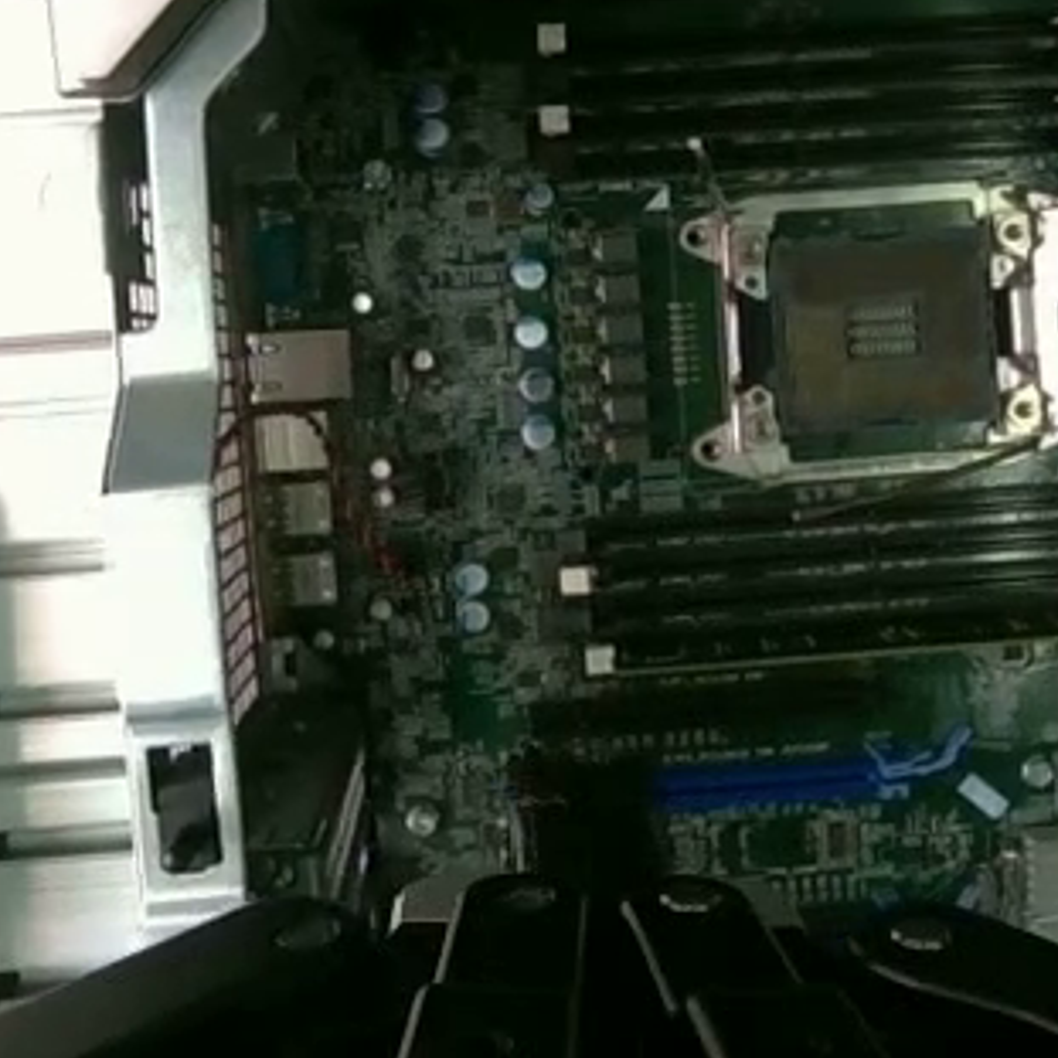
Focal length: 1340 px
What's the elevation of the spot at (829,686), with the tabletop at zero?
0.015 m.
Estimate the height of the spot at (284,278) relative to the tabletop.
0.022 m.
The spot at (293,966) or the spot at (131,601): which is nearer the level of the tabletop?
The spot at (131,601).
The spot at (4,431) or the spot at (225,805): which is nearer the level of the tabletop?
The spot at (4,431).
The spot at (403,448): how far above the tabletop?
0.017 m.
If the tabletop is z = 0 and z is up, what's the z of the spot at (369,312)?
0.016 m.
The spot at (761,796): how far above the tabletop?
0.017 m.
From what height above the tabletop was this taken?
0.367 m.
